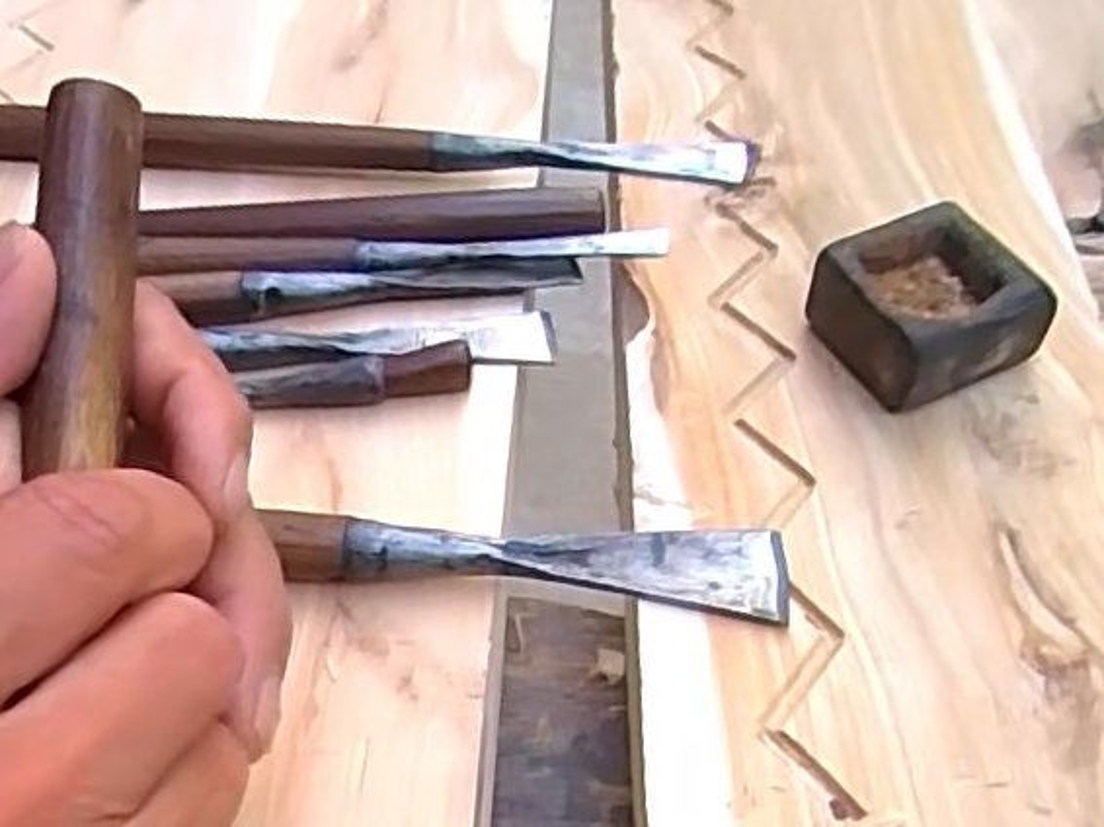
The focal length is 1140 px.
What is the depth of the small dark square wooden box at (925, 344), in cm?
31.7
